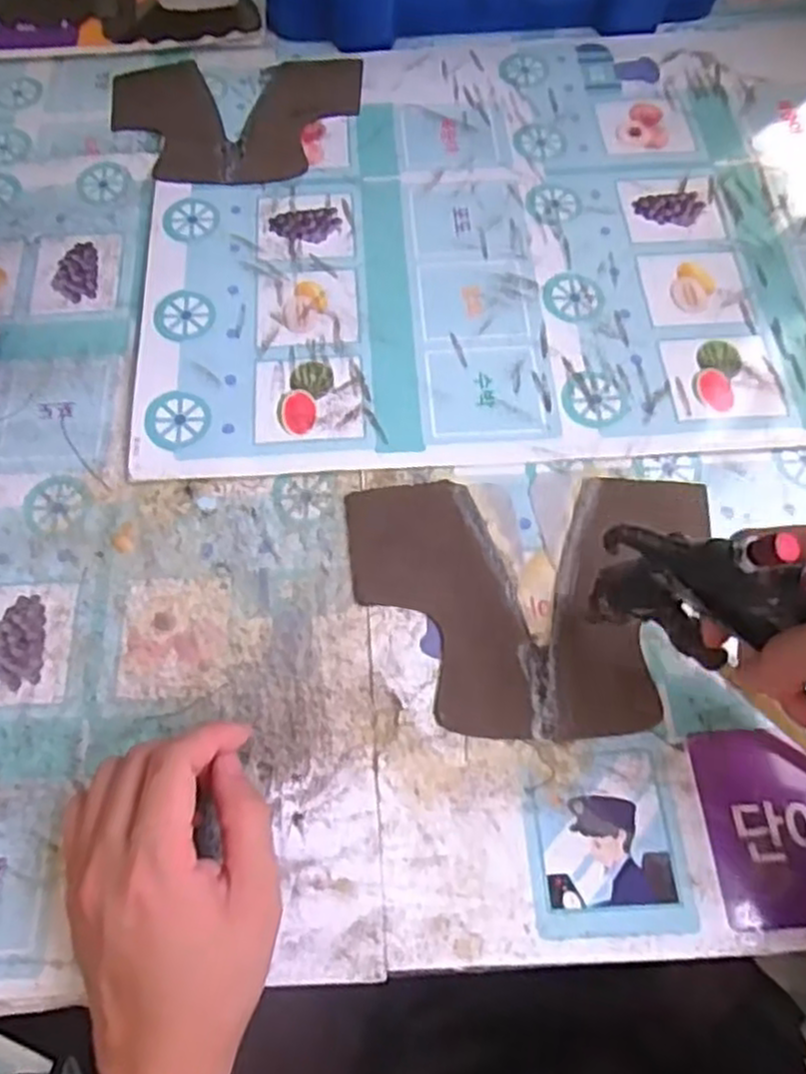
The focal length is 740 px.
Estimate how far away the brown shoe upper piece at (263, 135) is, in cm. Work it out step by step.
Endpoints: (112, 114), (359, 113)
Real size ~ 19.2 cm
Size in pixels = sqrt((359 - 112)**2 + (114 - 113)**2) = 247 px
Distance from the camera = focal length * real size / size in pixels = 740 * 19.2 / 247 = 57.5 cm
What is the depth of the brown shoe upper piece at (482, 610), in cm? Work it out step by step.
Endpoints: (347, 535), (709, 535)
Real size ~ 19.6 cm
Size in pixels = 709 - 347 = 362 px
Distance from the camera = focal length * real size / size in pixels = 740 * 19.6 / 362 = 40.1 cm
